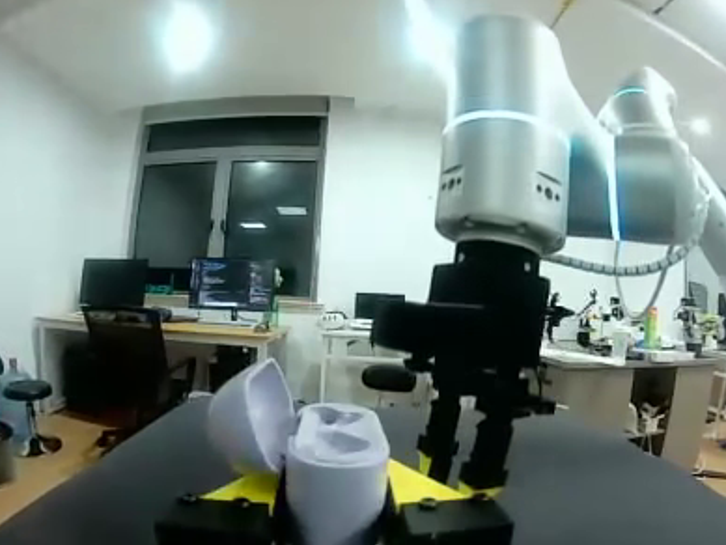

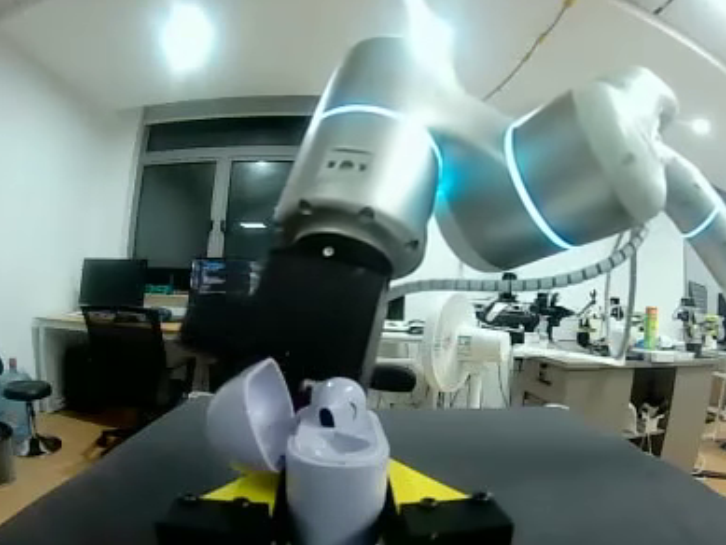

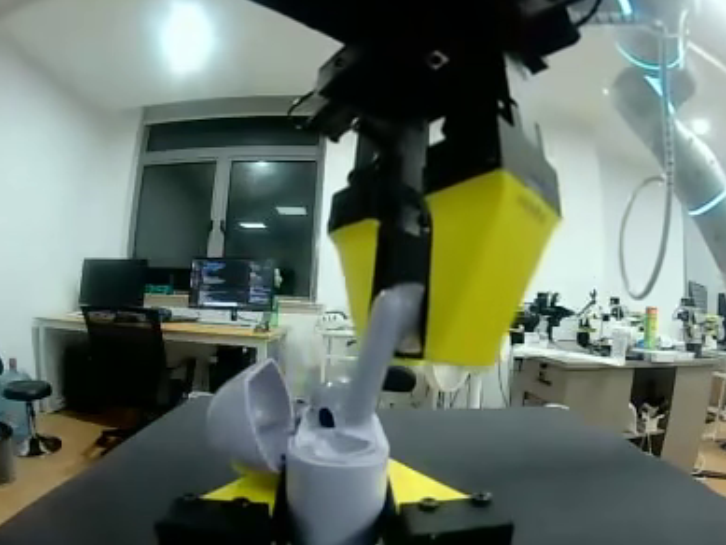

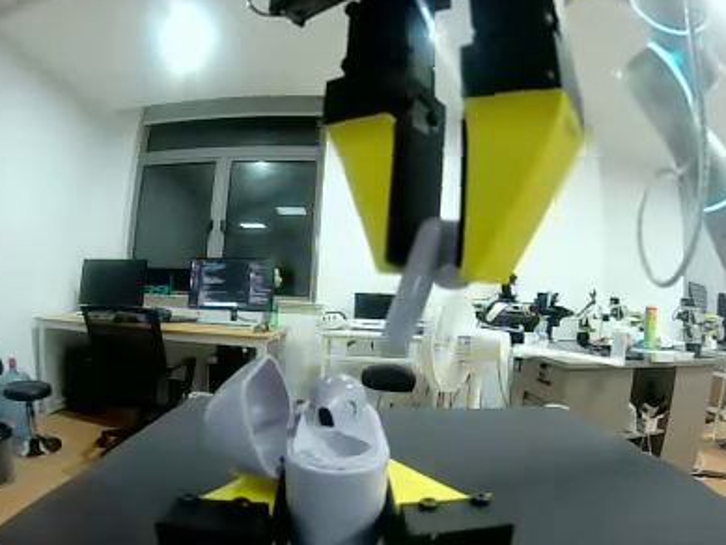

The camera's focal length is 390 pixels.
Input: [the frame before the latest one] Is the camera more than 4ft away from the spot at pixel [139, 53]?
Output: yep
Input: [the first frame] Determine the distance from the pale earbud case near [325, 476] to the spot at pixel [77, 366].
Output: ~10.2ft
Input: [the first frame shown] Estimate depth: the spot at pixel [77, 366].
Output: ~7.5ft
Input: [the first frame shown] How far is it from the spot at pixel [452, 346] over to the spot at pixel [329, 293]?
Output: ~8.6ft
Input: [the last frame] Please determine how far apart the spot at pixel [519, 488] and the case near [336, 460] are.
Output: ~1.2ft
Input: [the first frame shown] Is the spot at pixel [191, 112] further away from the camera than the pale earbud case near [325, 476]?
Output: yep
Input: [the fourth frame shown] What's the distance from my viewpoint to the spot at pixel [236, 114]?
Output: ~9.5ft
